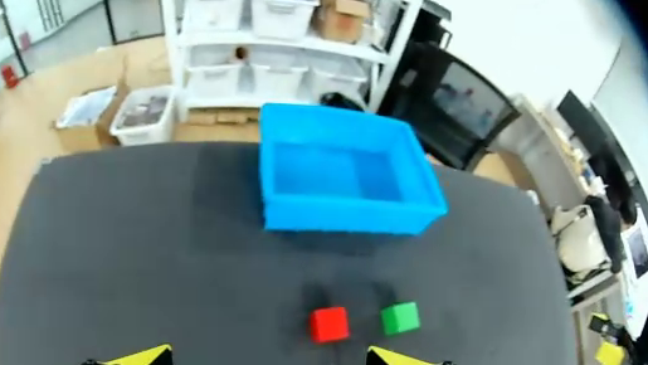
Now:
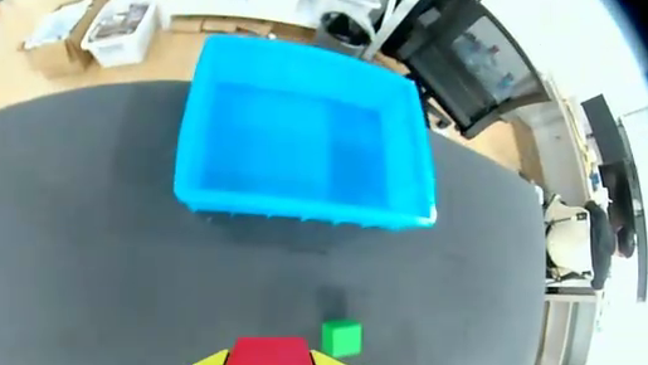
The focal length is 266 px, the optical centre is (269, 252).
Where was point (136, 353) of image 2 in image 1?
[213, 353]
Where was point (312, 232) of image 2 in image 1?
[357, 241]
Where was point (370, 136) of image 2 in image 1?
[384, 171]
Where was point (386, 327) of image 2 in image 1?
[433, 315]
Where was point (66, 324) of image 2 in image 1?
[137, 329]
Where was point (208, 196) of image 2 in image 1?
[286, 198]
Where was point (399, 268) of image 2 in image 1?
[430, 265]
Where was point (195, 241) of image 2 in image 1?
[267, 251]
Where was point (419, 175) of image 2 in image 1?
[426, 183]
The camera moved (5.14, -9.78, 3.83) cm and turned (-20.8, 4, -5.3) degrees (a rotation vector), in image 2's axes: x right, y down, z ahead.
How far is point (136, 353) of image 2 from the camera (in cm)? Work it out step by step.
Match in image 1: (213, 353)
Lens distortion: too large to triangulate
Estimated depth ≈ 22.4 cm
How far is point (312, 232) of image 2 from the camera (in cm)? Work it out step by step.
Match in image 1: (357, 241)
Lens distortion: small
Corrected for the turn = (357, 241) rotated by (20.8, -4, 5.3) degrees = (348, 148)
Disparity in y = 148 − 232 = -84 px
Pixels from centre = 148 − 252 = -104 px
Depth = (focal length × move down − pixels from centre × move ahead) / disparity = (266 × (-9.78) − (-104) × 3.83) / (-84) = (-2601.48 − (-398.32)) / (-84) = -2203.16 / (-84) = 26.2 cm
